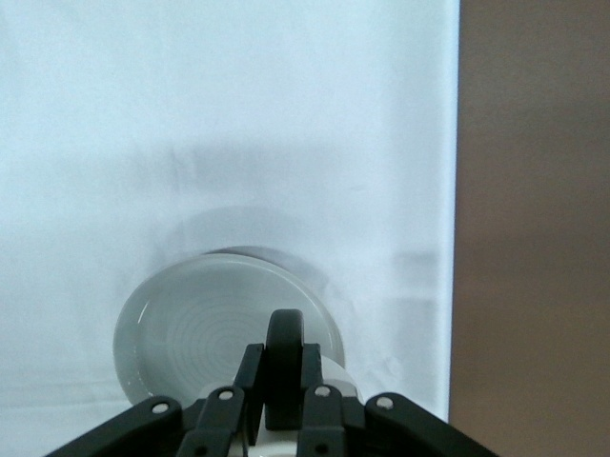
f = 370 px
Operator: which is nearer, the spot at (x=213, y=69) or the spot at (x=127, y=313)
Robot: The closer one is the spot at (x=213, y=69).
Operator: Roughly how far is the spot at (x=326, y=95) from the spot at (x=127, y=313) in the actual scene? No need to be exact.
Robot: Straight line: 9in.
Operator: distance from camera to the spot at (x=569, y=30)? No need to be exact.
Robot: About 9in.
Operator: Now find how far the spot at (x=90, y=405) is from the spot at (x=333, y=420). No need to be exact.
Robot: I'd say 13in.
